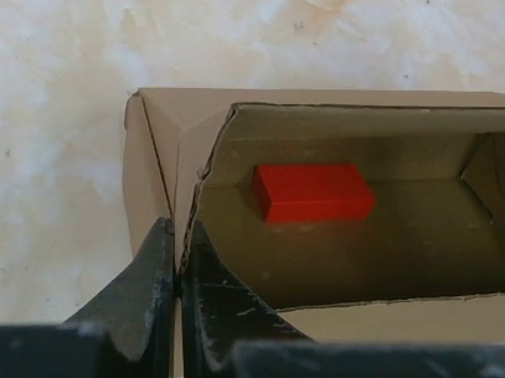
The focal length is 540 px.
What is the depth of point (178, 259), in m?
0.116
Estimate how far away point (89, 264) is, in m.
0.232
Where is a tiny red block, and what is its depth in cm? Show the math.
Pixel: (312, 192)
Endpoints: (256, 194), (372, 192)
Span in the image = √((372 − 256)² + (194 − 192)²) = 116 px
Physical span ≈ 5.4 cm
Distance = focal length × physical span / span in the image = 540 × 5.4 / 116 = 25.1 cm
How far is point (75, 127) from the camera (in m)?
0.247
